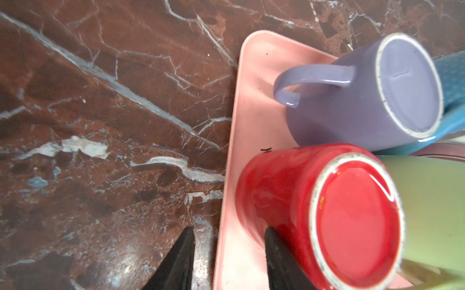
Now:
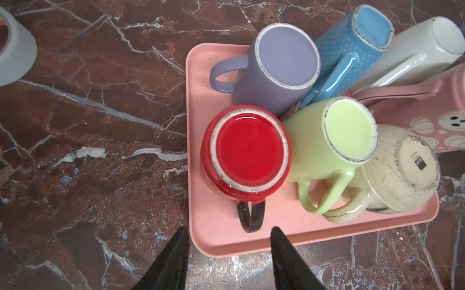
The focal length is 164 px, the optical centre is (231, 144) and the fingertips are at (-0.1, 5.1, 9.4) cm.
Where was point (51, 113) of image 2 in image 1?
[31, 73]
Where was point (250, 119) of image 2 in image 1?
[363, 173]
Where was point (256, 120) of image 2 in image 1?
[370, 178]
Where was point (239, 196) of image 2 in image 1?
out of view
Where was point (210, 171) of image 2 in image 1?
[303, 254]
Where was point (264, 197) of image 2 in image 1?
out of view
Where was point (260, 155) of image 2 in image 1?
[371, 238]
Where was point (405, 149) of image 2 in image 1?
out of view
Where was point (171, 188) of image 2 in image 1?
[192, 220]
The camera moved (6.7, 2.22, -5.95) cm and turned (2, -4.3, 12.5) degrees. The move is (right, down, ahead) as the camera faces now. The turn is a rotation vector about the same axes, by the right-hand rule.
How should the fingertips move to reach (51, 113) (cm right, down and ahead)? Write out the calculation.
In image 1: (31, 73)
Lens distortion: small
With the camera's turn undone = (31, 73) rotated by (-2, 4.3, -12.5) degrees = (52, 125)
Disparity in y = 125 - 113 = 12 px
Pixels from centre = 125 - 144 = -19 px
Depth = (focal length * move down - pixels from centre * move ahead) / disparity = (164 * 2.22 - (-19) * (-5.95)) / 12 = (364.08 - 113.05) / 12 = 251.03 / 12 = 20.9 cm
Right of the camera ≈ -23.1 cm
Down from the camera ≈ -3.7 cm
From the fingertips = (right, down, depth) - fingertips = (-23.1, -3.7, 20.9) - (-0.1, 5.1, 9.4) = (-23.0, -8.8, 11.5) cm
Between the fingers? no
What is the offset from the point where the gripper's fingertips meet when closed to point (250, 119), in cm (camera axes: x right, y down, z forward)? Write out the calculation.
In image 1: (363, 173)
Lens distortion: small
With the camera's turn undone = (363, 173) rotated by (-2, 4.3, -12.5) degrees = (389, 148)
Disparity in x = 389 - 250 = 139 px
Pixels from centre = 389 - 231 = 158 px
Depth = (focal length * move right - pixels from centre * move ahead) / disparity = (164 * 6.7 - 158 * (-5.95)) / 139 = (1098.8 - (-940.1)) / 139 = 2038.9 / 139 = 14.7 cm
Right of the camera = (x - centre x) * depth / focal length = (250 - 231) * 14.7 / 164 = 1.7 cm
Down from the camera = (y - centre y) * depth / focal length = (119 - 144) * 14.7 / 164 = -2.2 cm
From the fingertips = (right, down, depth) - fingertips = (1.7, -2.2, 14.7) - (-0.1, 5.1, 9.4) = (1.8, -7.3, 5.3) cm
Between the fingers? no
